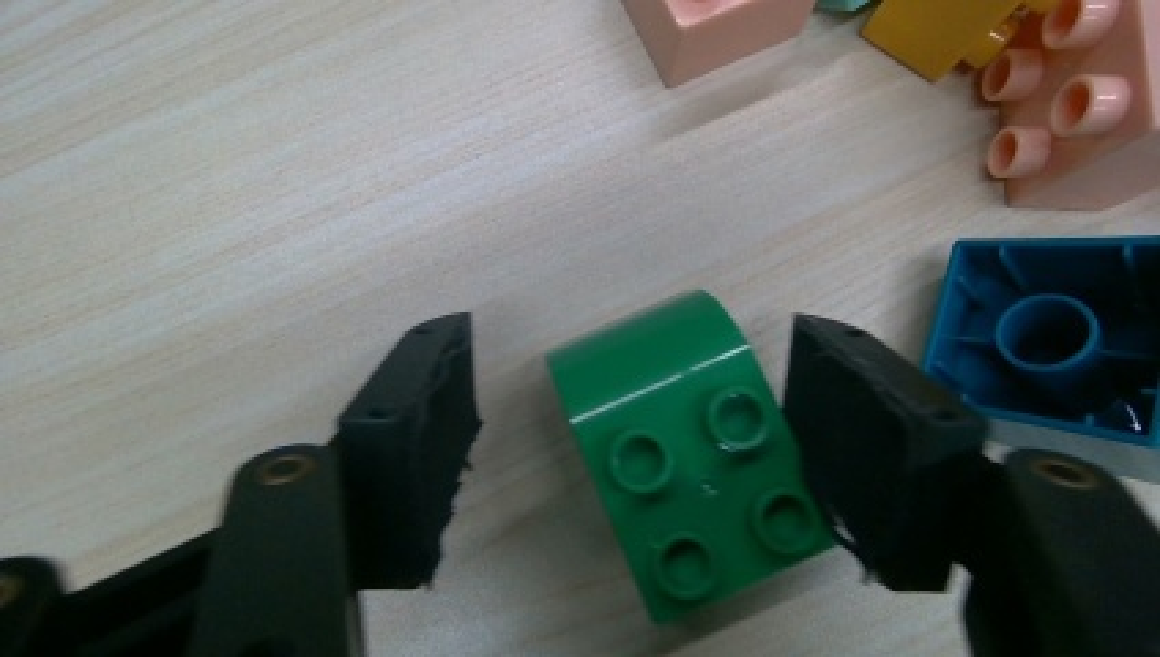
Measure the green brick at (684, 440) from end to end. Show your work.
Physical size ≈ 4.4 cm
Endpoints: (632, 319), (746, 583)
Size in the image = √((746 - 632)² + (583 - 319)²) = 288 px
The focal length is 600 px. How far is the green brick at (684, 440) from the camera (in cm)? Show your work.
Distance = focal length · physical size / size in the image = 600 · 4.4 / 288 = 9.2 cm
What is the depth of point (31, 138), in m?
0.129
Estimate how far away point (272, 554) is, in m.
0.052
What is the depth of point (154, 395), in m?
0.118
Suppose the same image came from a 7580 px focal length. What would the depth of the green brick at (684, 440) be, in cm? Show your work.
Distance = focal length · physical size / size in the image = 7580 · 4.4 / 288 = 115.8 cm
